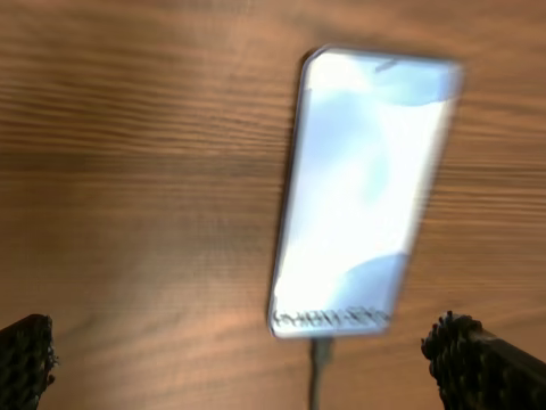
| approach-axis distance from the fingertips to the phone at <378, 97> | 10.7 centimetres. |
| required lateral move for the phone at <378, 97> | Right. |
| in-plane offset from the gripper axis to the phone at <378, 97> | Right: 7.0 centimetres, then up: 4.2 centimetres. |
